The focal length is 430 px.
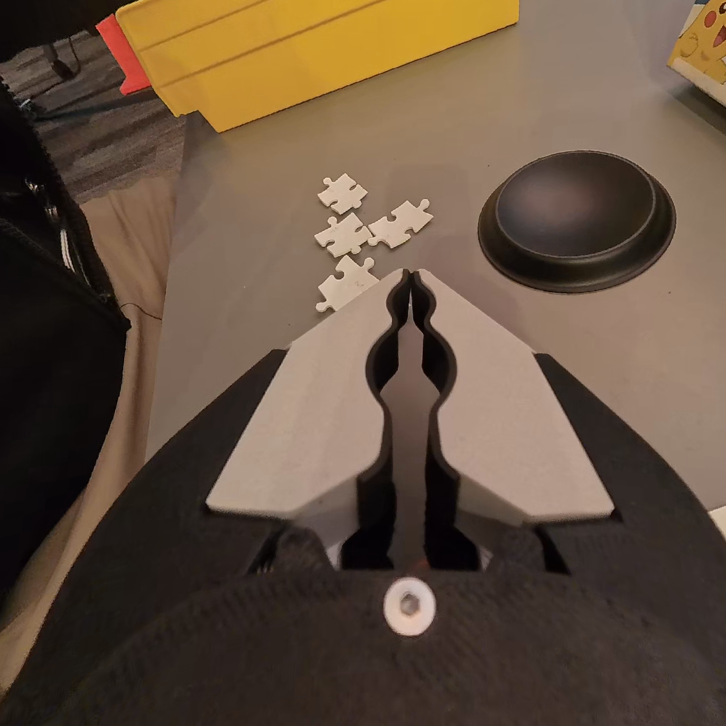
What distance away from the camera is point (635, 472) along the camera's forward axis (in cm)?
6.8

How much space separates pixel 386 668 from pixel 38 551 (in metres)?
0.237

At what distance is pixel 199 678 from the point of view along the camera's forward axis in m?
0.050

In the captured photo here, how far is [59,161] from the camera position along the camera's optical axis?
2.307 m

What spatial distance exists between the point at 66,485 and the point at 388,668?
0.239 m

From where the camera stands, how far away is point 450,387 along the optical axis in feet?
0.291

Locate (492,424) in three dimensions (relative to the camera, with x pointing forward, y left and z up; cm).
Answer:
(7.8, -2.5, -1.1)

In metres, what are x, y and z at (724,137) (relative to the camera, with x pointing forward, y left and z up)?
(0.183, -0.184, 0.114)

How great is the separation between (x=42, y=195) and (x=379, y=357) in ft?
0.869

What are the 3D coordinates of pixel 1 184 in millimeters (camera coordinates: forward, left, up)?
(243, 190, 99)

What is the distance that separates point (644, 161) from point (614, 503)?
0.211 meters

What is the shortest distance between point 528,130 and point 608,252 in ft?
0.380

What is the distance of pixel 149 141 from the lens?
6.856 ft

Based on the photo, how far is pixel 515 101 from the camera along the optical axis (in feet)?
0.821

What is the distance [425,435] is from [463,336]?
3.35 inches

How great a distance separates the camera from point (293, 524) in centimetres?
6.7

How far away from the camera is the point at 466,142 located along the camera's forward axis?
0.249m

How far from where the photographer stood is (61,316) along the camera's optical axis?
0.807 ft
